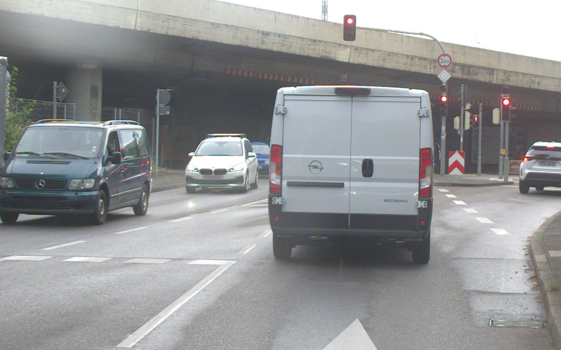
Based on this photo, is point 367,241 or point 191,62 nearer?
point 367,241

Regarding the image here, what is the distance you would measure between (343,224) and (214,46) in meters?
39.7

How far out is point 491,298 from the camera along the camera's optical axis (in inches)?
512

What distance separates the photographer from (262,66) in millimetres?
57223

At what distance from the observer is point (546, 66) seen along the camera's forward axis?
226 feet

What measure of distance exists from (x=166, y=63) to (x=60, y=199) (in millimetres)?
32011

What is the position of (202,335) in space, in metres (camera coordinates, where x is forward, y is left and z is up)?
(10.13, 0.63, -1.30)

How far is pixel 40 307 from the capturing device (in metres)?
11.7

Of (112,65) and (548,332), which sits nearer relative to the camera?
(548,332)

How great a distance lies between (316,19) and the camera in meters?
56.0

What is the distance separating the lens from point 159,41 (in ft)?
173

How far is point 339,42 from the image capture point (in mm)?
56991

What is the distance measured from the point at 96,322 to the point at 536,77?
196 feet

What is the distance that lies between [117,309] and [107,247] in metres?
6.23

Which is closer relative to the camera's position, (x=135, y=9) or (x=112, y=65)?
(x=135, y=9)

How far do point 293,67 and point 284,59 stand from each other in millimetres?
986

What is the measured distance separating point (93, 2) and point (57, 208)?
26.8m

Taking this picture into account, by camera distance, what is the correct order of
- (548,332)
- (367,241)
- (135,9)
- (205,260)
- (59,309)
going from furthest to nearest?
1. (135,9)
2. (205,260)
3. (367,241)
4. (59,309)
5. (548,332)

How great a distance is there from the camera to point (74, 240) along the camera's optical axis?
61.5ft

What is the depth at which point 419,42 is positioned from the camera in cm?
6111

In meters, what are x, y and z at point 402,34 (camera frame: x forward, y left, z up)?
(60.25, -5.92, 6.76)

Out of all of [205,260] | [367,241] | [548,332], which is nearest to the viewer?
[548,332]

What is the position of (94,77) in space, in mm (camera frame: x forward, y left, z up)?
(52044, 7809, 4061)
